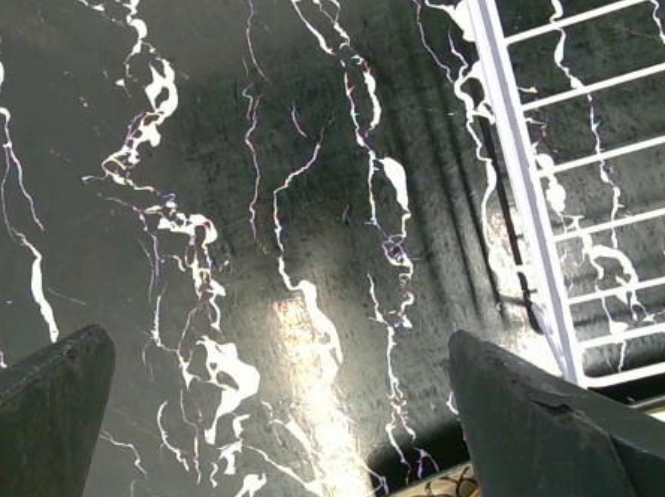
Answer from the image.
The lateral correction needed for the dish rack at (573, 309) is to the right.
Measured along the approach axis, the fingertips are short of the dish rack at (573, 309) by 8 centimetres.
